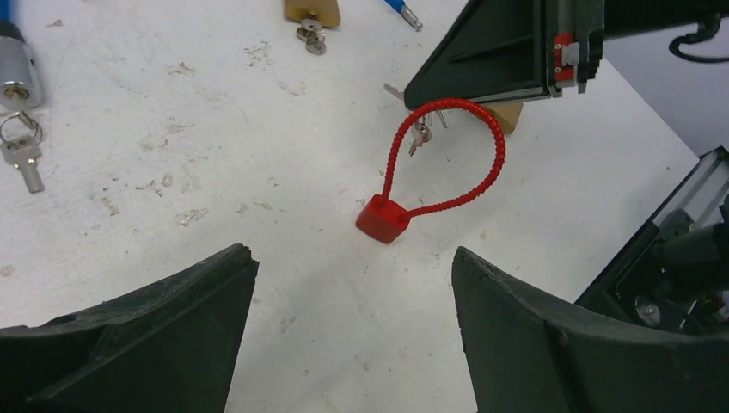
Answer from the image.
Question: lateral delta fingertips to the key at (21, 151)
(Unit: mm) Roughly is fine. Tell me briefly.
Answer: Should be 216 millimeters left.

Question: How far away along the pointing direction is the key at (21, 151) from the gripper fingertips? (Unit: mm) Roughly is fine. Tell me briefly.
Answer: 96 millimeters in the pointing direction.

